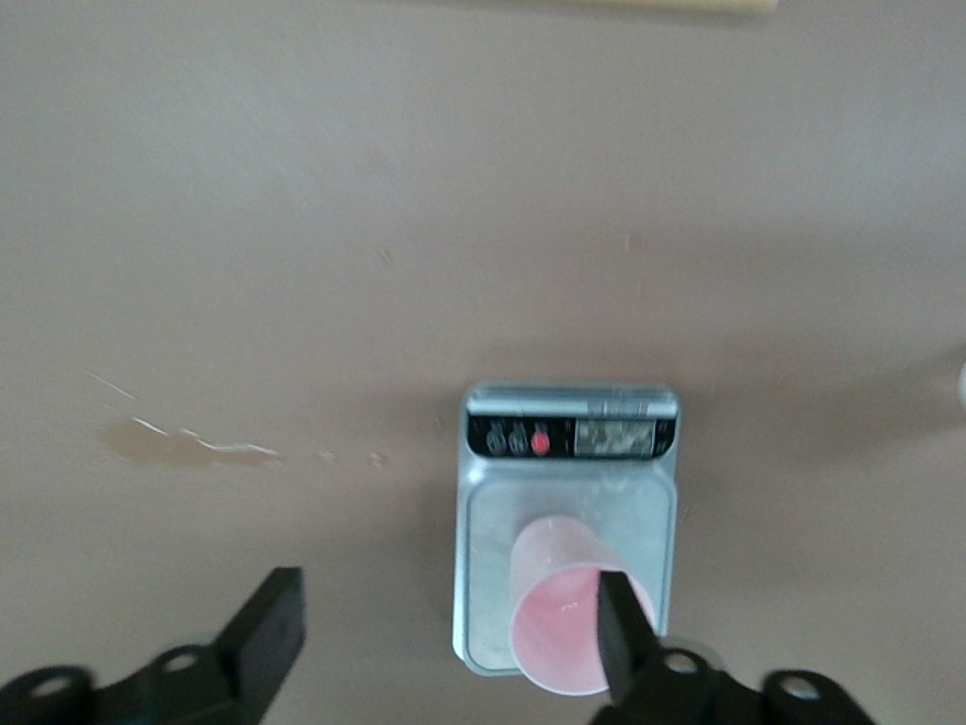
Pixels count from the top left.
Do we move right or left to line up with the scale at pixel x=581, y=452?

right

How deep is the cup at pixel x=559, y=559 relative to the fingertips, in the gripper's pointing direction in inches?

5.6 in

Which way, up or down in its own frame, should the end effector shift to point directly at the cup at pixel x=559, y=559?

down

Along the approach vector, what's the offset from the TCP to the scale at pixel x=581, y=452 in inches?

8.6 in

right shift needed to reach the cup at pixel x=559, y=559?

yep

